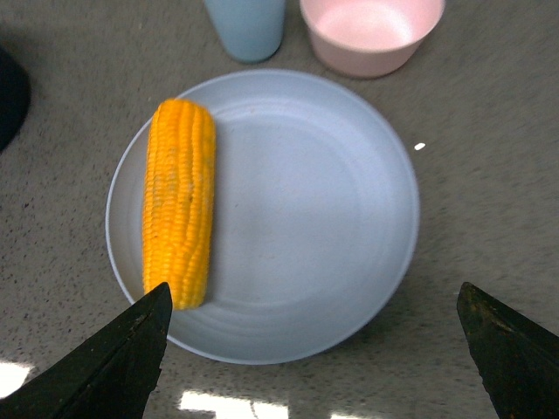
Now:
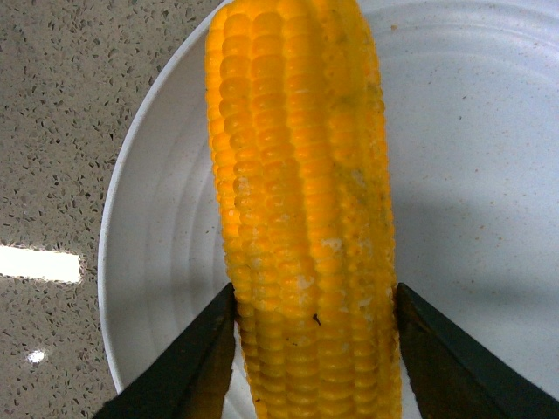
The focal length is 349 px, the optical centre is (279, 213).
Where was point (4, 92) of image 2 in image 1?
[81, 130]
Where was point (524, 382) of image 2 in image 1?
on the gripper
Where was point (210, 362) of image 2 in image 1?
on the gripper
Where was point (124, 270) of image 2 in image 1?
[120, 188]
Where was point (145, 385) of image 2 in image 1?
on the gripper
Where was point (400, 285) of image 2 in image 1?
on the gripper
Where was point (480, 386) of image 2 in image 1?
on the gripper
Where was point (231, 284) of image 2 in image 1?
on the gripper
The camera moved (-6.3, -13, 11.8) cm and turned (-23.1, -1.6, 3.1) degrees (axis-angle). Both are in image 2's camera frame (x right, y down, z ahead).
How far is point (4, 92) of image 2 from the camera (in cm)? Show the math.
Same point in image 1: (81, 130)
Lens distortion: small
Without the rotation = (81, 130) rotated by (23.1, 1.6, -3.1) degrees = (47, -28)
Disparity in y = -28 - 92 = -120 px
Pixels from centre = -28 - 213 = -241 px
Depth = (focal length * move down - pixels from centre * move ahead) / disparity = (349 * (-13) - (-241) * 11.8) / (-120) = (-4537 - (-2843.8)) / (-120) = -1693.2 / (-120) = 14.1 cm
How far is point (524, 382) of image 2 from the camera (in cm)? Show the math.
Same point in image 1: it moves with the camera, so can't triangulate
Estimated depth: about 6.4 cm
